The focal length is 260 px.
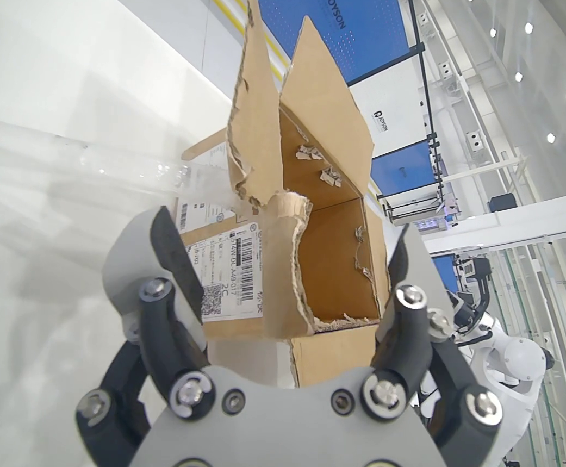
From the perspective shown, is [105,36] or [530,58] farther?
[530,58]

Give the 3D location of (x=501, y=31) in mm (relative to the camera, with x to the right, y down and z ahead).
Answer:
(6220, -5772, 6399)

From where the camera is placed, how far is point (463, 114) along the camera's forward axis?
6742 mm

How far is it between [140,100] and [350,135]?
31.3 cm

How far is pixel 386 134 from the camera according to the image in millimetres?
3106

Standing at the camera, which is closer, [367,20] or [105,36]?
[105,36]

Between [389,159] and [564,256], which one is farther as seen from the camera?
[564,256]

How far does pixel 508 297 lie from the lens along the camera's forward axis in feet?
21.451

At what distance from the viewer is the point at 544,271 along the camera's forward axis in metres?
6.236

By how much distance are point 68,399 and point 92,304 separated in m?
0.078

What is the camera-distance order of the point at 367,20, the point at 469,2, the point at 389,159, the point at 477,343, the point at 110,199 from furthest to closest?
the point at 469,2 → the point at 389,159 → the point at 367,20 → the point at 477,343 → the point at 110,199

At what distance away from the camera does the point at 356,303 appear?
0.480m

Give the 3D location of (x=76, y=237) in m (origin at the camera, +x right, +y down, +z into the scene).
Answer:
(-0.191, 0.004, 0.237)

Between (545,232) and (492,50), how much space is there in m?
5.415

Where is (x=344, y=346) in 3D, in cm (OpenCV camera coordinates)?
(6.7, 12.3, 28.8)

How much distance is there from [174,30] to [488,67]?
921.0 centimetres

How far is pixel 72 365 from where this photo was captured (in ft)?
0.721

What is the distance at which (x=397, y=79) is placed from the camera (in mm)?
2334

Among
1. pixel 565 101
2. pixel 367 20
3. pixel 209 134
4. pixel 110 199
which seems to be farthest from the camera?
pixel 565 101

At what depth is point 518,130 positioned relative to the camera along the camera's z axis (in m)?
6.378

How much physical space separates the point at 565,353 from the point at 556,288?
1635 millimetres

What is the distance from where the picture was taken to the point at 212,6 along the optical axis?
5.186ft

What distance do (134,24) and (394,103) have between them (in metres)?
2.902
